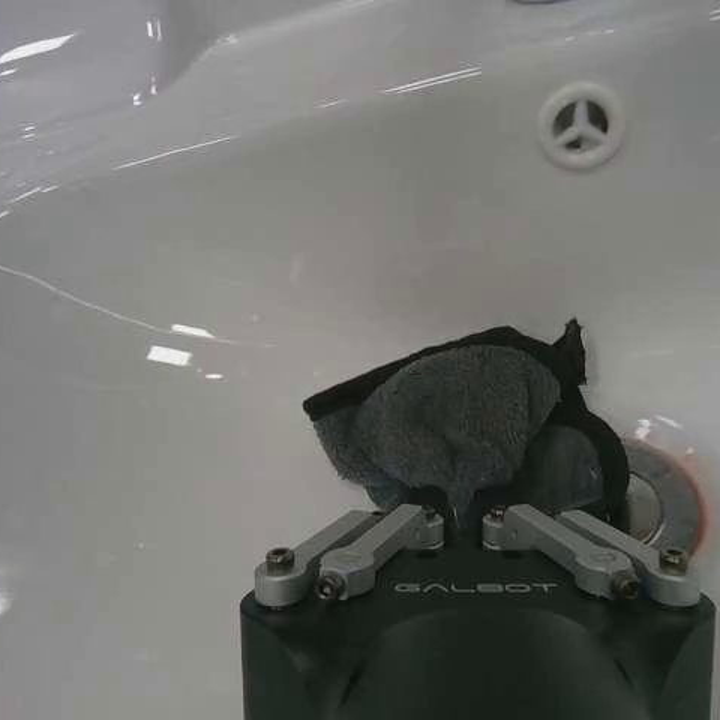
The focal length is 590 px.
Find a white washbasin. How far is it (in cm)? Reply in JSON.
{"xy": [332, 198], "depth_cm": 22.7}
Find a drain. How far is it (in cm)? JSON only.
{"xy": [581, 119], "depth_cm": 19.1}
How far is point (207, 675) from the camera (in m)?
0.251
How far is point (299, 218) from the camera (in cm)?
23.5
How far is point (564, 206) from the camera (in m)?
0.210
